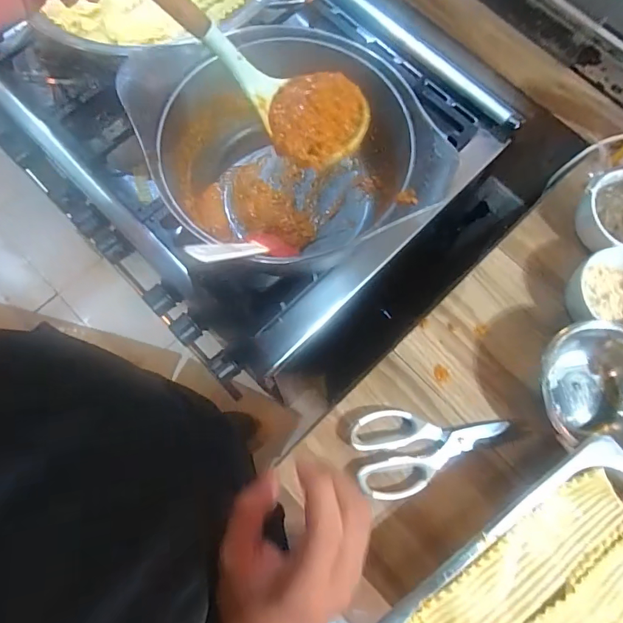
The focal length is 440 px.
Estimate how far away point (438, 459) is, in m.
0.48
